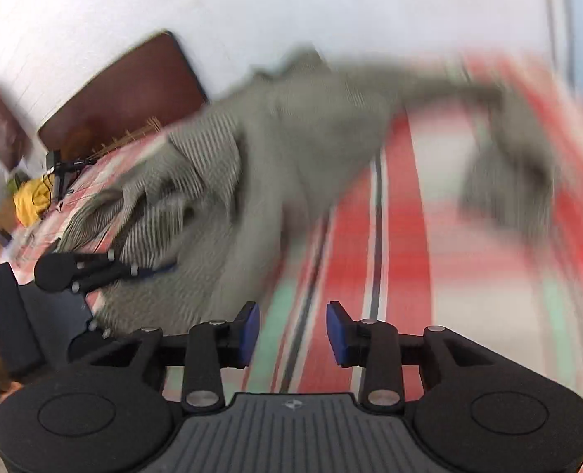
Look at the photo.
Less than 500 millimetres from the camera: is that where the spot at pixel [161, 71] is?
no
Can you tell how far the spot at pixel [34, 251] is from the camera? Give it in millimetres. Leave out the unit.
653
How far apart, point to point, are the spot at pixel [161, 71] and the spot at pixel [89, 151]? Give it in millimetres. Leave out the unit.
512
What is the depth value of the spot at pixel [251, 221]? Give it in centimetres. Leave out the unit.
31.7
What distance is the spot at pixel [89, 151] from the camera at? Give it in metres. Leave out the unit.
0.920
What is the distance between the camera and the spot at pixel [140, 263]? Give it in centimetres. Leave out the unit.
32.9
